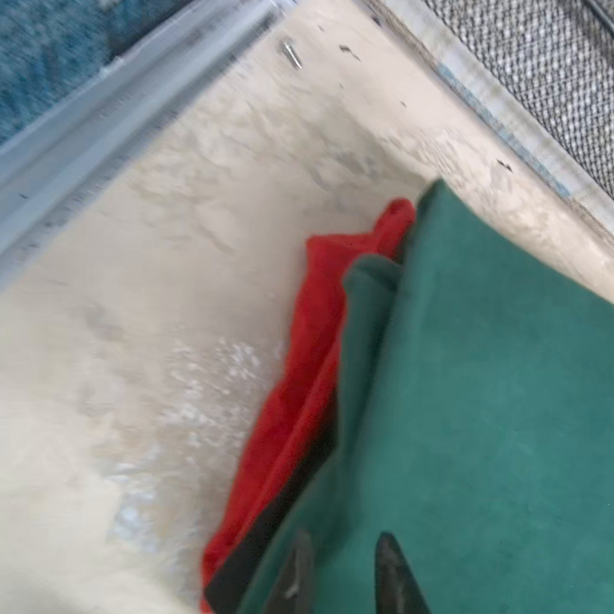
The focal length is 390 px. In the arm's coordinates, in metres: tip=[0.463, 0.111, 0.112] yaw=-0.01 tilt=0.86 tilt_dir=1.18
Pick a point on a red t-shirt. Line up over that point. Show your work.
Red t-shirt: pixel (303, 377)
Going straight down, the gripper lands at: (279, 523)
Error right in the image ≈ 0.013 m
Error up in the image ≈ 0.055 m
Image right, in the arm's axes = (cos(yaw), sin(yaw)) = (cos(-0.01), sin(-0.01)) = (1.000, -0.010)
Image up, in the arm's axes = (-sin(yaw), cos(yaw)) = (0.010, 1.000)
Move = error right × image right + error up × image up = 0.013 × (1.000, -0.010) + 0.055 × (0.010, 1.000) = (0.014, 0.055) m
New position = tip + move = (0.463, 0.111) + (0.014, 0.055) = (0.477, 0.166) m
Length of the move = √(0.014² + 0.055²) = 0.057 m
Already lined up (within 0.02 m)? 0.057 ≥ 0.02, so no
